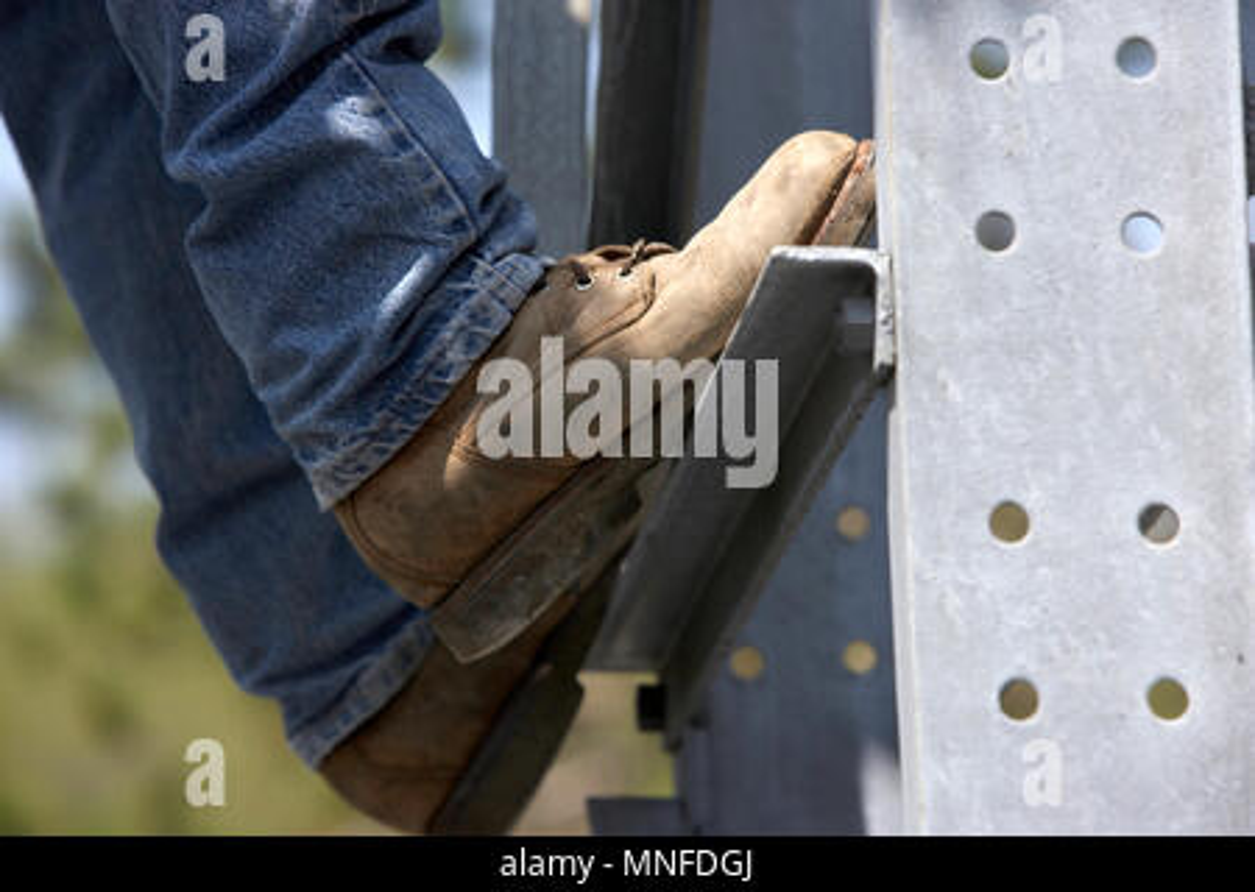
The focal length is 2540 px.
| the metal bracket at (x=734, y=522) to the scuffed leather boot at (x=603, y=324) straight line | 0.21 metres |
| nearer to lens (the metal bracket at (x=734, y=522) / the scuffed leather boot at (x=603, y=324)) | The scuffed leather boot |
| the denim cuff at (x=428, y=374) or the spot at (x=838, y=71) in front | The denim cuff at (x=428, y=374) |
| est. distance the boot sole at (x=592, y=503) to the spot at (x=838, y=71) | 0.39 metres |
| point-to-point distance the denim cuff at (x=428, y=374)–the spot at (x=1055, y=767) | 0.32 metres |
